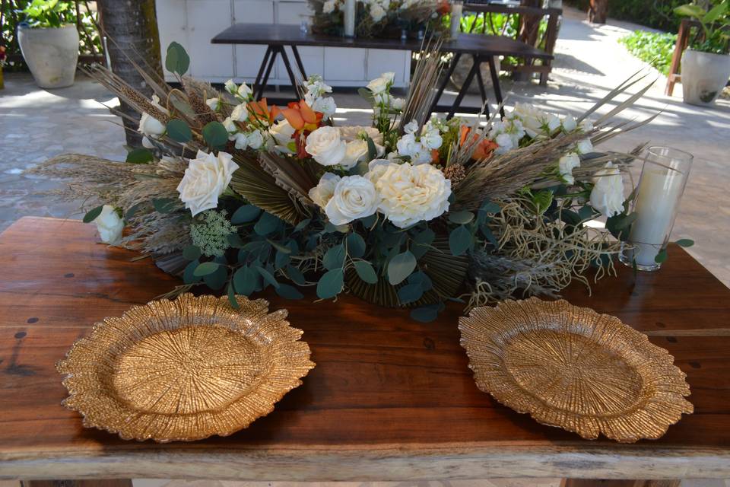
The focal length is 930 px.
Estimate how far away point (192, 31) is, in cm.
526.1
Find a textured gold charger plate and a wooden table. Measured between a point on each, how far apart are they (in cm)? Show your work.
Textured gold charger plate: at (185, 369), depth ≈ 134.3 cm
Wooden table: at (457, 45), depth ≈ 414.7 cm
Offset across the image ≈ 125.9 cm
Depth offset = 414.7 - 134.3 = 280.4 cm
Straight-line distance = √(offset across the image² + depth offset²) = √(125.9² + 280.4²) = 307.4 cm
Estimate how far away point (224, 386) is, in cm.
131.4
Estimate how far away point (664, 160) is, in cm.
164.4
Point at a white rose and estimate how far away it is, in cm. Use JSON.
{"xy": [413, 193], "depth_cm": 138.2}
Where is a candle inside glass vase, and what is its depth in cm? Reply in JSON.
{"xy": [655, 205], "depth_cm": 163.8}
